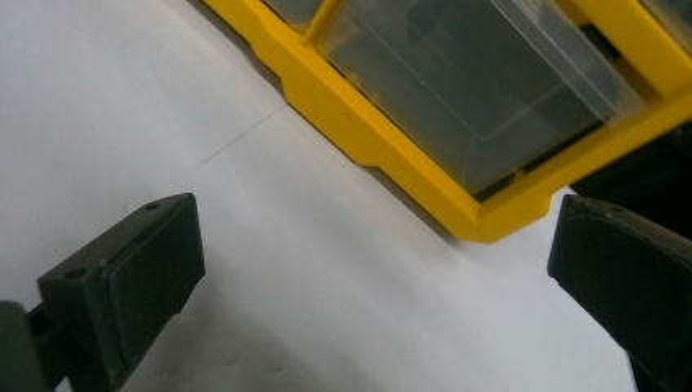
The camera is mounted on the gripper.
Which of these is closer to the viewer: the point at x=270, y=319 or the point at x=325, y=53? I'd say the point at x=270, y=319.
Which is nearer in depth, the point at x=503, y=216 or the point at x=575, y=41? I'd say the point at x=575, y=41.
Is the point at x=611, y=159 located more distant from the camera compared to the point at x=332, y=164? no
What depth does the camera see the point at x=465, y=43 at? About 5.7 in.
